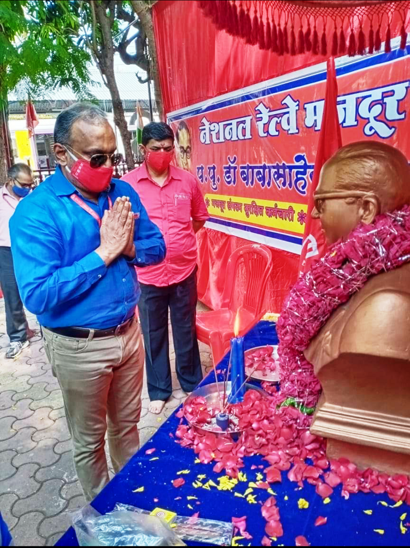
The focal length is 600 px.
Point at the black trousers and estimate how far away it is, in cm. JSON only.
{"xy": [160, 335], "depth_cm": 313.0}
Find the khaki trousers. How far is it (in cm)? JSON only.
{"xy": [100, 398], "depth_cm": 207.2}
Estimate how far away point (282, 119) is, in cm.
321.5
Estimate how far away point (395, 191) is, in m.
1.594
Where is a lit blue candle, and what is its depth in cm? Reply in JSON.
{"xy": [237, 370], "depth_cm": 192.4}
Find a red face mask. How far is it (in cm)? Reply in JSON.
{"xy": [91, 175], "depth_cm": 194.2}
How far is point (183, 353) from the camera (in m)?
3.267
